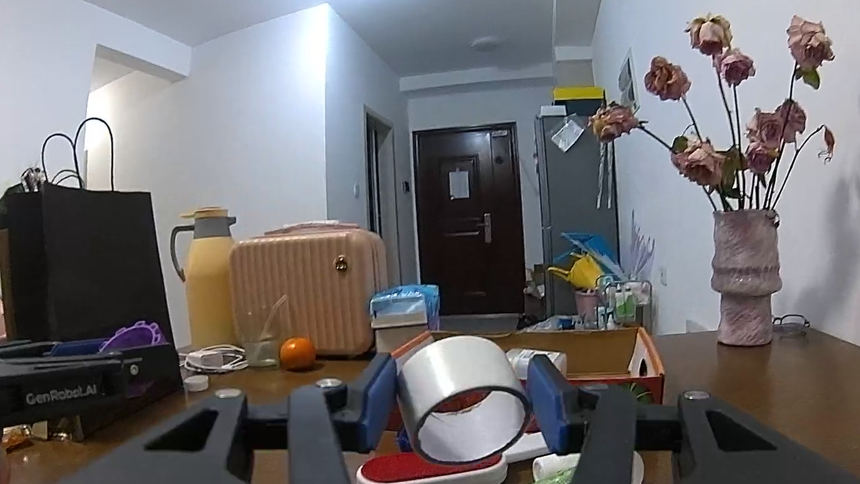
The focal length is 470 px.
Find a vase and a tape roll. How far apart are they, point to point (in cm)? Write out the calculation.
Vase: pixel (747, 262), depth ≈ 67.8 cm
Tape roll: pixel (452, 369), depth ≈ 13.2 cm
Offset in the image plane ≈ 48.2 cm
Depth offset = 67.8 - 13.2 = 54.6 cm
Straight-line distance = √(offset in the image plane² + depth offset²) = √(48.2² + 54.6²) = 72.8 cm
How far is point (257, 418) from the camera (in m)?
0.087
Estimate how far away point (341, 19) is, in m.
3.251
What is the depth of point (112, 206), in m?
0.538
